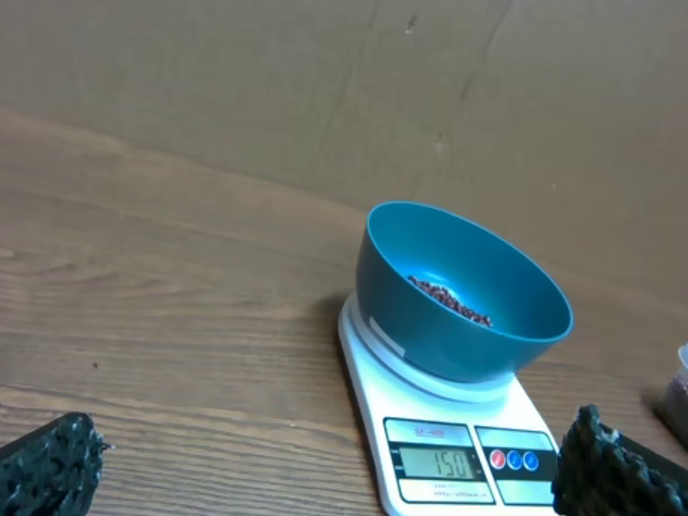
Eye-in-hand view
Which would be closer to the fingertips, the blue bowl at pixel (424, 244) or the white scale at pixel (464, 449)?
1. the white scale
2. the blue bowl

1

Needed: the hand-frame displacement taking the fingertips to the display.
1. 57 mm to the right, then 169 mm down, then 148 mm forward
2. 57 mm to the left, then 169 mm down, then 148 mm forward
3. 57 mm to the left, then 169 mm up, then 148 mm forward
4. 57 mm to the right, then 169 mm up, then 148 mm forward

1

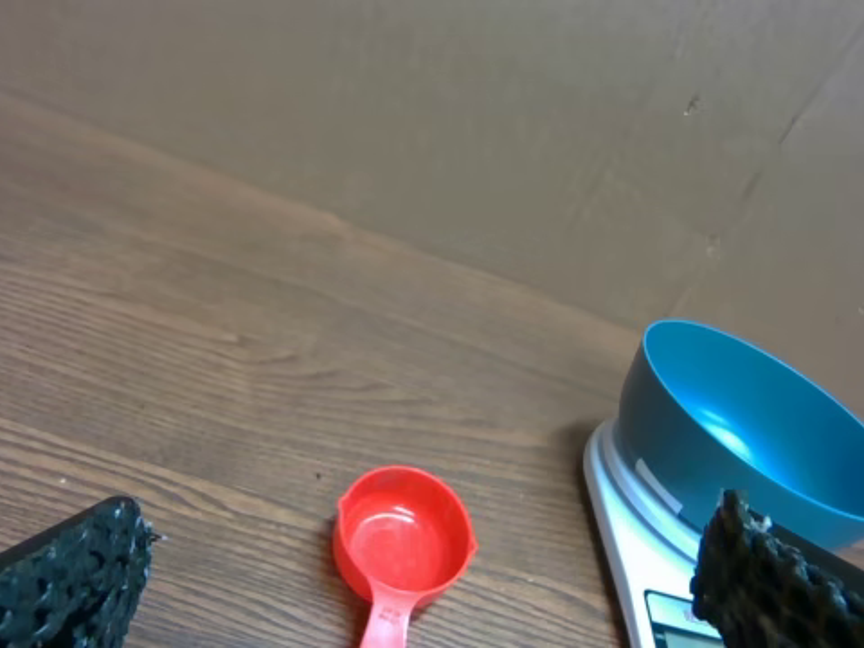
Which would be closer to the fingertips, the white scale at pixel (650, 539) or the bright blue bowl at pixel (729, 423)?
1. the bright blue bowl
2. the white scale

2

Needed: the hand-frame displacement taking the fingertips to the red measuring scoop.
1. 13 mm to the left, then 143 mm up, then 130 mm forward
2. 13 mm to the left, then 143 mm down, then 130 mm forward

2

